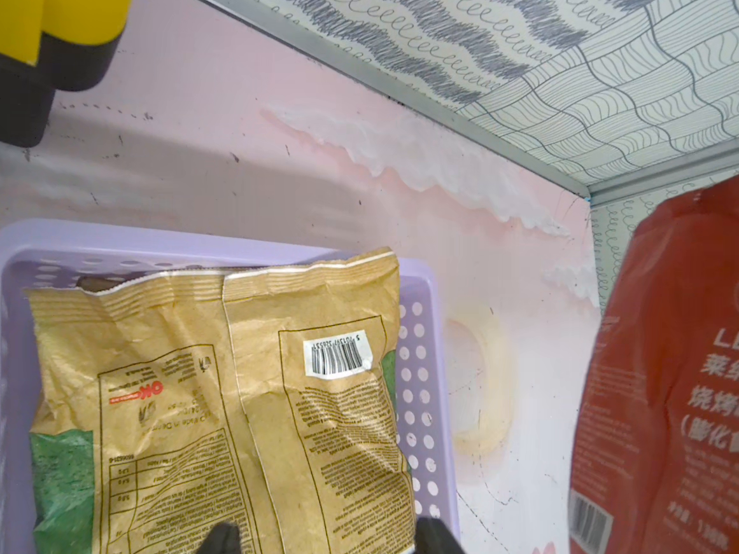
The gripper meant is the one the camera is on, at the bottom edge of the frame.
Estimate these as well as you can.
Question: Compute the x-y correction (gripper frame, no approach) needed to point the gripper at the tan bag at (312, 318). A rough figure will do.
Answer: Move 1cm left and 3cm down.

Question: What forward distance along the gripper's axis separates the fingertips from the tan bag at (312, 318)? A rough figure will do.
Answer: 15cm ahead.

